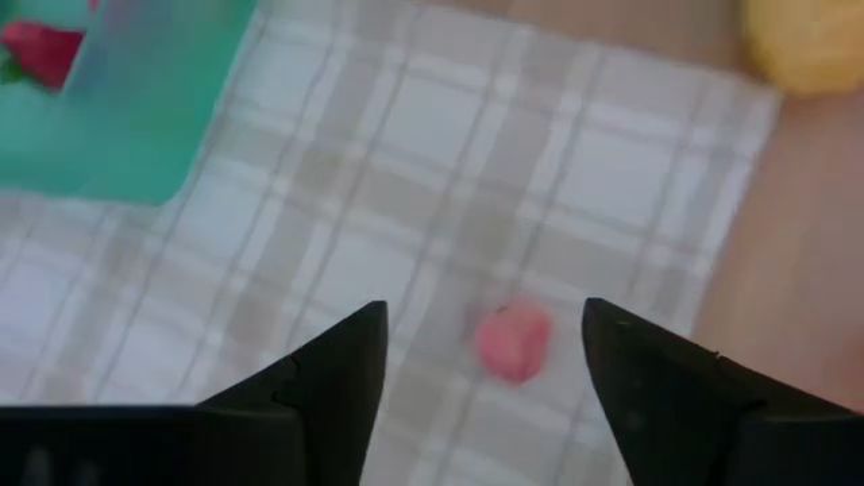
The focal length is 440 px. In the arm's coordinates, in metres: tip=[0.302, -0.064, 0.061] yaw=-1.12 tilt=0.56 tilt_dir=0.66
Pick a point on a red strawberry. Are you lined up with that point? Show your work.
Red strawberry: at (43, 46)
Going straight down, the gripper lands at: (483, 327)
Offset right in the picture ~ -0.195 m
Offset up in the picture ~ 0.127 m
Picture right, in the arm's axes = (cos(yaw), sin(yaw)) = (cos(-1.12), sin(-1.12)) = (0.436, -0.900)
Picture up, in the arm's axes = (-sin(yaw), cos(yaw)) = (0.900, 0.436)
Move = offset right * picture right + offset up * picture up = -0.195 * (0.436, -0.900) + 0.127 * (0.900, 0.436) = (0.029, 0.231) m
Target = tip + move = (0.302, -0.064) + (0.029, 0.231) = (0.331, 0.167) m
Length of the move = sqrt(0.029**2 + 0.231**2) = 0.233 m
Lined up (within 0.02 m)? 0.233 >= 0.02, so no
